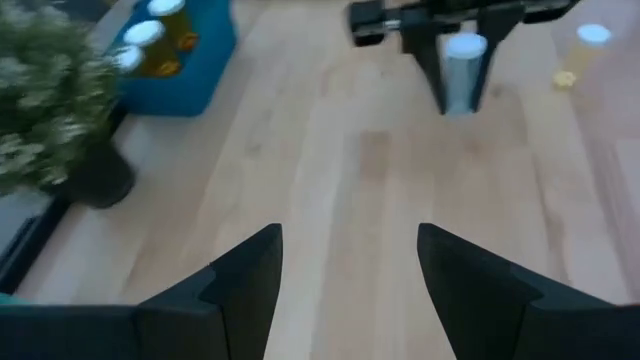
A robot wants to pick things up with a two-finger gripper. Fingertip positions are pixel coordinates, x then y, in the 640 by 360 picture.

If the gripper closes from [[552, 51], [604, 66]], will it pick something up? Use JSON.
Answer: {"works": true}

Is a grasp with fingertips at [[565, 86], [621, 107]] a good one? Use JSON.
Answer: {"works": false, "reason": "misses"}

